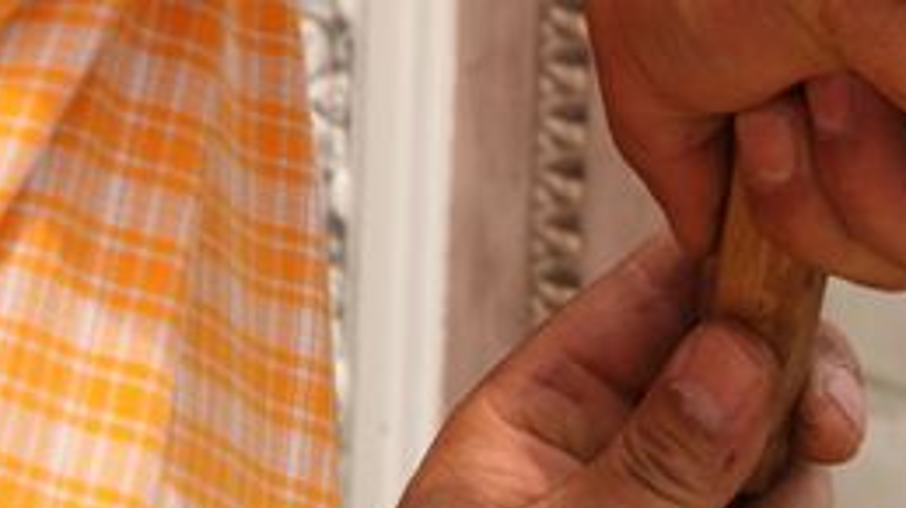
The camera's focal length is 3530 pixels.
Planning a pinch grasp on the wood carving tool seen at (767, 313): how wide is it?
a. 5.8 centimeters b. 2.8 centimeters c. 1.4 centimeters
b. 2.8 centimeters
